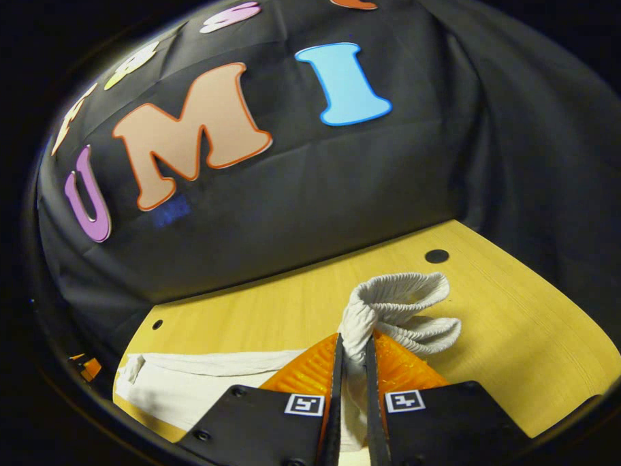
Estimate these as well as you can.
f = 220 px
estimated depth of the surface at column 443, row 89: 16.1 inches
the surface at column 489, row 336-the surface at column 336, row 310 closer to camera: the surface at column 489, row 336
the surface at column 284, row 231 or the surface at column 357, row 387 farther away: the surface at column 284, row 231
camera depth of the surface at column 474, row 374: 6.4 inches
measured depth of the surface at column 327, row 244: 23.5 inches
